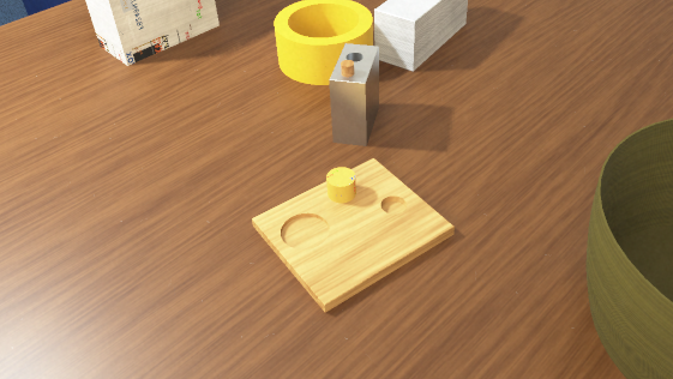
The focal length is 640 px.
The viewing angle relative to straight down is 47 degrees.
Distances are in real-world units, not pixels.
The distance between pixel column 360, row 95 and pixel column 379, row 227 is 0.121 metres.
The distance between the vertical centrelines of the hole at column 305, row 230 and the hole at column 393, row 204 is 0.075 metres.
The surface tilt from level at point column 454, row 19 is 90 degrees.
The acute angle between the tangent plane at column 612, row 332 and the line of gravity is 11 degrees.
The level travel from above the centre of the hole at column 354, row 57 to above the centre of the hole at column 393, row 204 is 0.132 metres.
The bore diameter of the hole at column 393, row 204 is 0.021 metres.
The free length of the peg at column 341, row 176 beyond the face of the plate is 0.018 metres.
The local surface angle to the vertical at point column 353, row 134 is 0 degrees.
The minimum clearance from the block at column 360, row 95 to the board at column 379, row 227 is 0.027 metres.
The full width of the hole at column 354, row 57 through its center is 0.016 metres.
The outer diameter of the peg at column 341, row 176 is 0.024 metres.
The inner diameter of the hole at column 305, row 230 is 0.038 metres.
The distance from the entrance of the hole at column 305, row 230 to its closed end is 0.004 metres.
